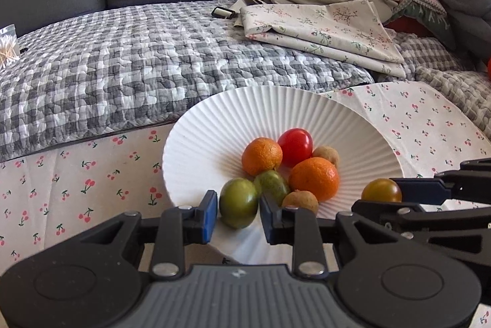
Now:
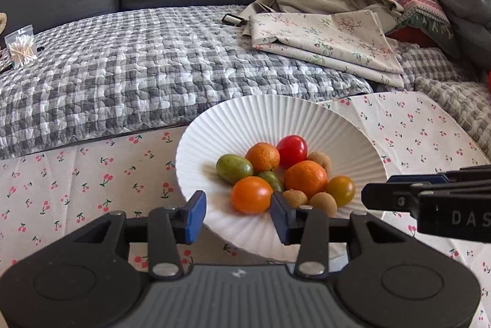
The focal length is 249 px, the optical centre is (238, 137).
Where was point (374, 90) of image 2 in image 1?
[375, 81]
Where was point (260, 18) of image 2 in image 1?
[252, 10]
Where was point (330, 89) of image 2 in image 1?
[331, 80]
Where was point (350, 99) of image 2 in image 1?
[352, 89]
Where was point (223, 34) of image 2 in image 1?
[213, 26]
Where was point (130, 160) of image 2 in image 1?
[114, 164]
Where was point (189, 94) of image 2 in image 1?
[177, 88]
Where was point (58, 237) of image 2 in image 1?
[37, 251]
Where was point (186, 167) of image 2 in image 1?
[174, 168]
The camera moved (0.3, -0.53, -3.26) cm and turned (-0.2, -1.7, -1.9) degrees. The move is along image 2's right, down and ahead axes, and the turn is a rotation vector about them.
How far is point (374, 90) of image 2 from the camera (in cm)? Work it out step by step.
In image 1: (375, 81)
Lens distortion: too large to triangulate
Estimated depth ≈ 40.5 cm
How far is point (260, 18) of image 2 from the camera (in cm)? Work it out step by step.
In image 1: (252, 10)
Lens distortion: too large to triangulate
Estimated depth ≈ 48.4 cm
